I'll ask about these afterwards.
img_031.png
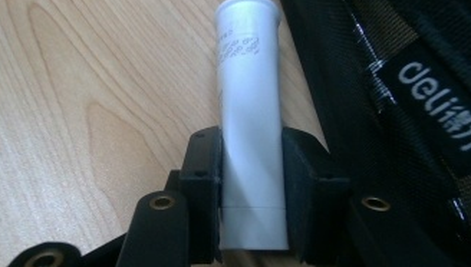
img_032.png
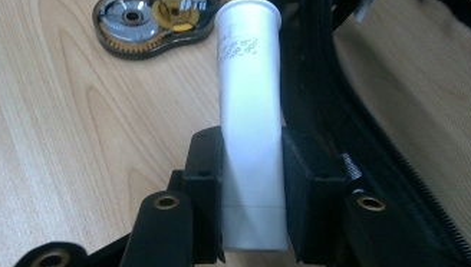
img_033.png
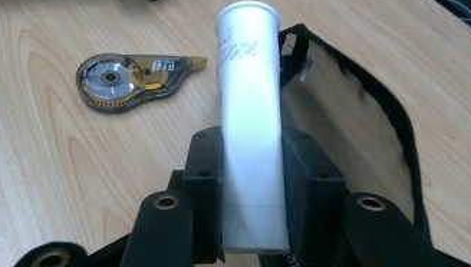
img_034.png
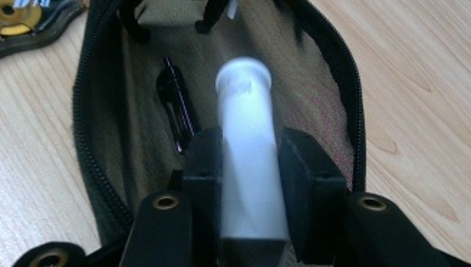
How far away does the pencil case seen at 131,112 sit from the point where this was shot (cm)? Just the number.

16.4

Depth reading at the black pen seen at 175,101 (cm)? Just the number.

16.7

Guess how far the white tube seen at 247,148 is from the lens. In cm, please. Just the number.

10.0

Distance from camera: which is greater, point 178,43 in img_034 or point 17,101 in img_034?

point 178,43 in img_034

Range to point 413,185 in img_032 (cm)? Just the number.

8.4

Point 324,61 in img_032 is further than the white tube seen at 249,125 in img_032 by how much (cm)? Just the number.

2.1

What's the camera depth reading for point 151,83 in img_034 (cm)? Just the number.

17.6

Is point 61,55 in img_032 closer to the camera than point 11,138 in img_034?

no

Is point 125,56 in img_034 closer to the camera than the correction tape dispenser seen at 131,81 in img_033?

yes

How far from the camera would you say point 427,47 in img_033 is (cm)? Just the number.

36.4

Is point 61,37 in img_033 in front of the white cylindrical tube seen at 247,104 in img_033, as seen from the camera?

no

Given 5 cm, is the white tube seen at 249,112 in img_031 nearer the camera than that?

no

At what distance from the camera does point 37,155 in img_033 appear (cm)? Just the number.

19.5

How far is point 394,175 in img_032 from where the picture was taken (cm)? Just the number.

8.7

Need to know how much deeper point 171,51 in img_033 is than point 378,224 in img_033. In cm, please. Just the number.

20.8

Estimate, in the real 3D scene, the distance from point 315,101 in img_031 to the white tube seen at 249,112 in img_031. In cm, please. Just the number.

4.6

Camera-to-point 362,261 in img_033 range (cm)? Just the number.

6.2

